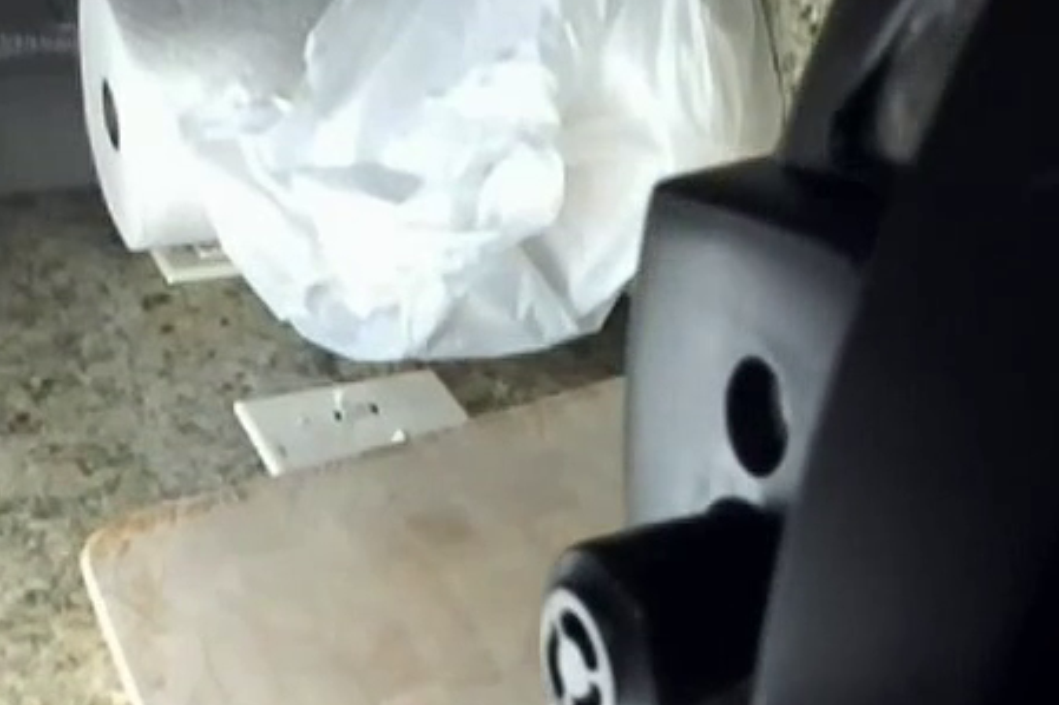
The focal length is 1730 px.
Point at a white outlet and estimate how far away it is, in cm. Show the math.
Position in the image: (336, 409)
Edge pixels: (250, 438), (451, 398)
Apparent size = sqrt((451 - 250)^2 + (438 - 398)^2) = 205 px
Real size ≈ 10.8 cm
Distance from the camera = focal length * real size / apparent size = 1730 * 10.8 / 205 = 91.1 cm
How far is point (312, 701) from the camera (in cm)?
66.9
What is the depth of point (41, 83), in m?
1.290
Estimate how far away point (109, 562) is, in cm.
73.5
